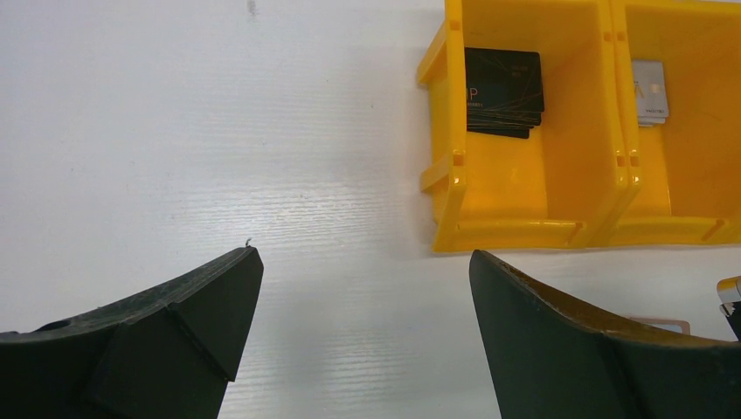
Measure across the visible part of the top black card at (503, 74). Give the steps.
Real size ≈ 5.1 cm
Edge pixels: (503, 51), (505, 111)
Apparent size = √((505 − 503)² + (111 − 51)²) = 60 px
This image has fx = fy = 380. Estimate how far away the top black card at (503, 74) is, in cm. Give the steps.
Depth = focal length × real size ÷ apparent size = 380 × 5.1 ÷ 60 = 32.3 cm
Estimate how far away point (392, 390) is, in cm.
28.2
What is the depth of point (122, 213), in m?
0.268
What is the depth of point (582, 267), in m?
0.318
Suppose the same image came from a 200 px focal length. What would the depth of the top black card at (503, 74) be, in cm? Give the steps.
Depth = focal length × real size ÷ apparent size = 200 × 5.1 ÷ 60 = 17.0 cm
